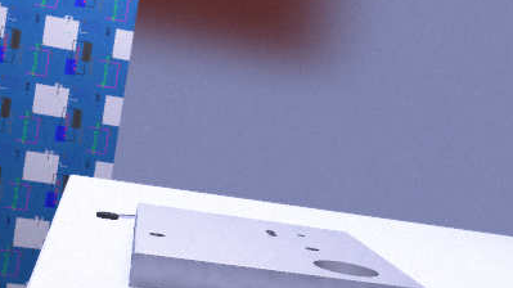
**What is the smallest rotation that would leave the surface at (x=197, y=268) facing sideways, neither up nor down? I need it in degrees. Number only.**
0

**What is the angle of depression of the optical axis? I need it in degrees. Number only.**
2

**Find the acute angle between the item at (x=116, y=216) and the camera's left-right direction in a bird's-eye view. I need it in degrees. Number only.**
29

